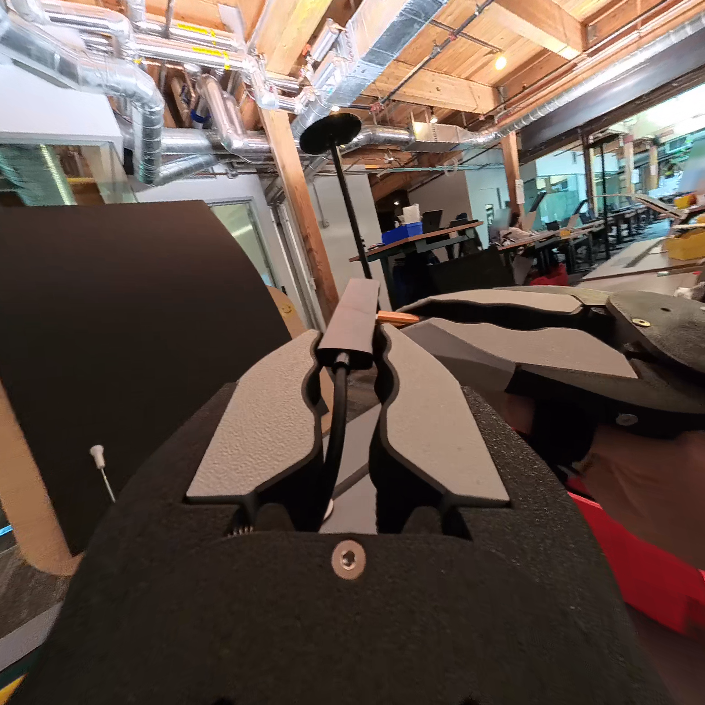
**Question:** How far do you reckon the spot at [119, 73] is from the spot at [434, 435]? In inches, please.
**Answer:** Approximately 119.1 in.

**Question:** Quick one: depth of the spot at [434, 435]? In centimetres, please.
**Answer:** The camera is 7.7 cm from the spot at [434, 435].

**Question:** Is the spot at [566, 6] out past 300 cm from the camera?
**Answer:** yes

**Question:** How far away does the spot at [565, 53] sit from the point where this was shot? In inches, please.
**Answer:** About 156.8 in from the camera.

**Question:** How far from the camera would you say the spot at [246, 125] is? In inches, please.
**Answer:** Somewhere near 125.5 in.

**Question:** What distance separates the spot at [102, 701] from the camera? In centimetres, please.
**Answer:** Its depth is about 3.6 cm.

